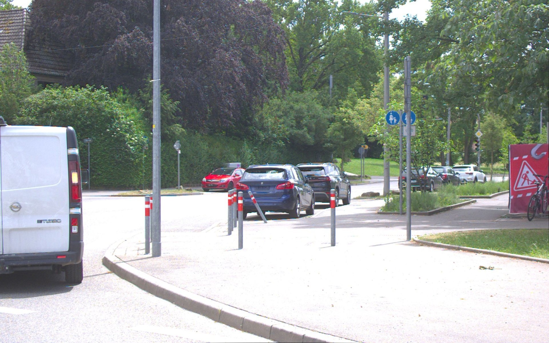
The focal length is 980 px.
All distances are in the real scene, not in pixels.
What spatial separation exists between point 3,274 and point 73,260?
77 cm

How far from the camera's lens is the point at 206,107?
199 ft

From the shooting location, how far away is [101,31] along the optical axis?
2471 inches

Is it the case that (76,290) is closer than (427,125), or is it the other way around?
(76,290)

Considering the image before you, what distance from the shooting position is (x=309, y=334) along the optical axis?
25.8 feet

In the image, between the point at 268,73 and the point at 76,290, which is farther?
the point at 268,73

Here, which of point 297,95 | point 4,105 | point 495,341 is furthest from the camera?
point 297,95

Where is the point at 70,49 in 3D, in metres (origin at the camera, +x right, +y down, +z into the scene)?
(-12.88, -7.46, 62.31)

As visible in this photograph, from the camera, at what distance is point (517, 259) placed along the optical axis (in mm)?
13024

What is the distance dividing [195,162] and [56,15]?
1408 centimetres

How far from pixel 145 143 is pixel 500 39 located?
40404 mm

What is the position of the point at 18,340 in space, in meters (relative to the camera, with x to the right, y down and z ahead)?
(-2.21, 1.49, 8.51)

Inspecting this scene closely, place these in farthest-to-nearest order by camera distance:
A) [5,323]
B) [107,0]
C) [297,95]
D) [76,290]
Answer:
[297,95], [107,0], [76,290], [5,323]

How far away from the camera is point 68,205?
11152 mm

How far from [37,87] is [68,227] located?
150ft

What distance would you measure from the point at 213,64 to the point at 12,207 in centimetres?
5312

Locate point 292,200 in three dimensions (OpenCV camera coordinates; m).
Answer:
(0.54, 0.89, 27.25)

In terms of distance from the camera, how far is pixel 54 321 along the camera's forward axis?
930 centimetres

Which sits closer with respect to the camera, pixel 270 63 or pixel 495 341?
pixel 495 341

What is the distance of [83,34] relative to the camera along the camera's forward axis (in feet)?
196

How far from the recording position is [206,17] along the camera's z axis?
67.0 meters

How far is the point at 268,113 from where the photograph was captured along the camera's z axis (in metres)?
71.8

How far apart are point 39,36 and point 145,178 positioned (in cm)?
1278
